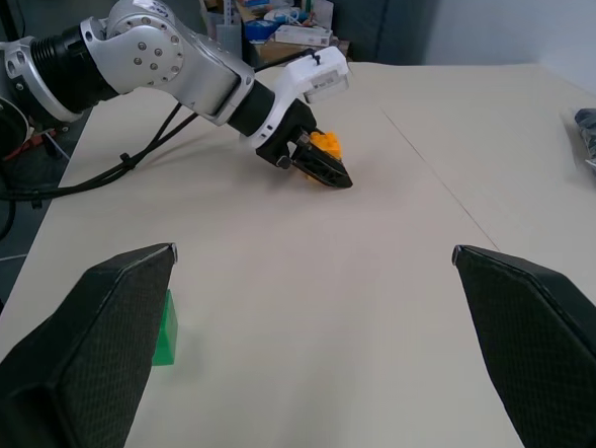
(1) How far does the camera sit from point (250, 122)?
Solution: Relative to the camera, point (250, 122) sits at a depth of 14.0 in.
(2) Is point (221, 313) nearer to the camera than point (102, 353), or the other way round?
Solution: In the comparison between point (102, 353) and point (221, 313), the closer to the camera is point (102, 353).
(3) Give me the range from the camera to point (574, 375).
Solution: The estimated depth of point (574, 375) from the camera is 2.4 in.
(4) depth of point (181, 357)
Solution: The distance between the camera and point (181, 357) comes out to 10.2 in.
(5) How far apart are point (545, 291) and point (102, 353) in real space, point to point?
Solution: A straight line from point (545, 291) to point (102, 353) would be 3.0 in long.
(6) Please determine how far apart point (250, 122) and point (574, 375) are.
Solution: A straight line from point (250, 122) to point (574, 375) would be 12.9 in long.
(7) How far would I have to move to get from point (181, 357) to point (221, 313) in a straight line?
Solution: The vector from point (181, 357) to point (221, 313) has a length of 1.6 in.
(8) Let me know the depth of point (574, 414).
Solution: The camera sees point (574, 414) at a depth of 2.4 in.
